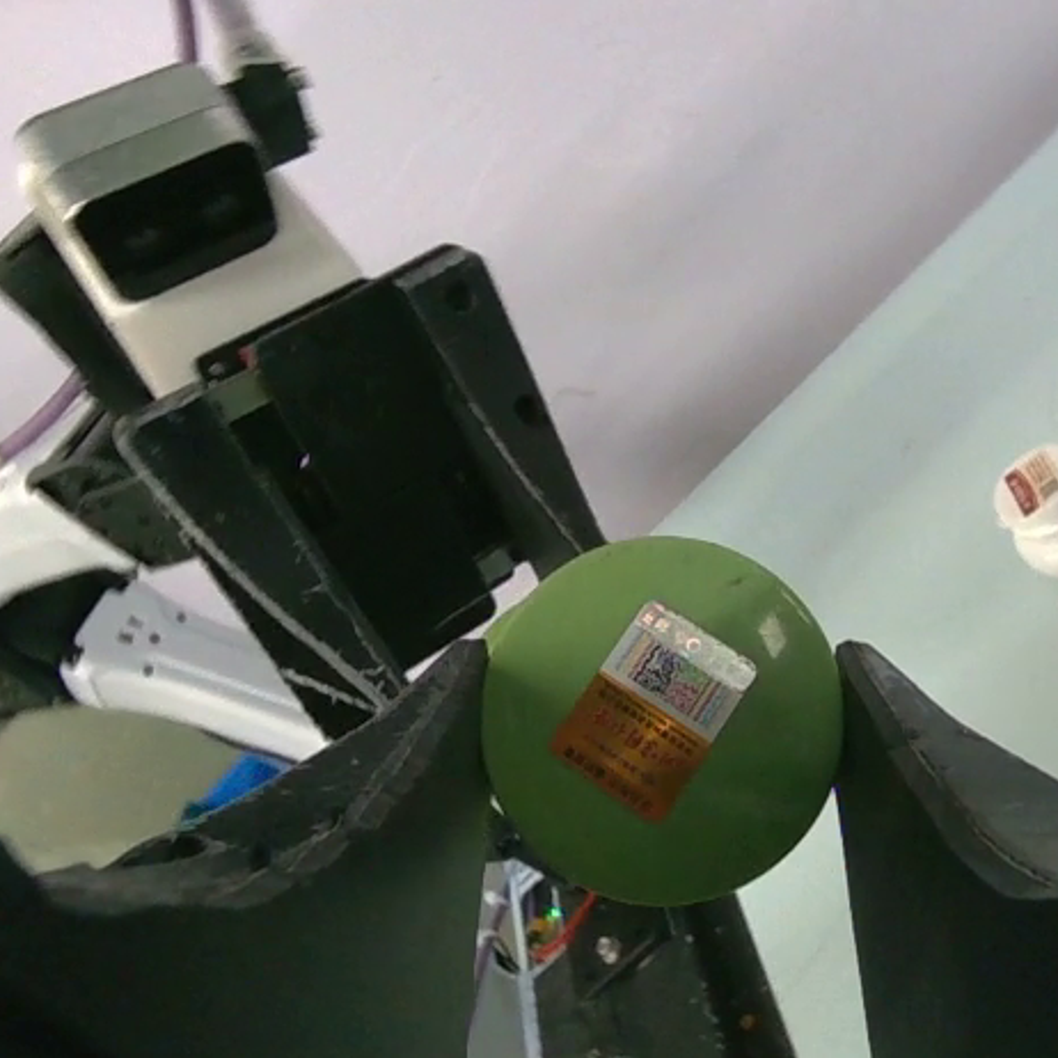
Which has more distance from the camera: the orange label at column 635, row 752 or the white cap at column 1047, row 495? the white cap
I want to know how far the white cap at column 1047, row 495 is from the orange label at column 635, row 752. roughly 31.4 centimeters
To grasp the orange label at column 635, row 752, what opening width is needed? roughly 1.6 centimeters
